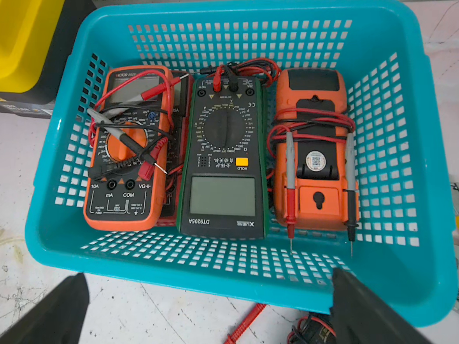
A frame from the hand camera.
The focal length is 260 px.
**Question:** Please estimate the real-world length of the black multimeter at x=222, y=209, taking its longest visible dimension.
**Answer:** about 6.5 in

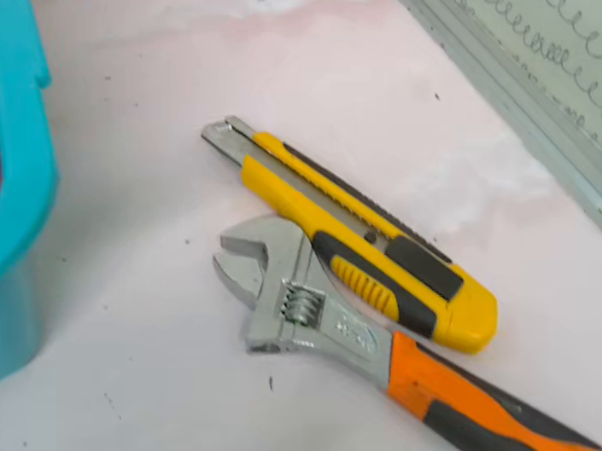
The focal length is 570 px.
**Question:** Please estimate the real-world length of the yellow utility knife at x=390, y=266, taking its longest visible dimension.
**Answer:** about 6.3 in

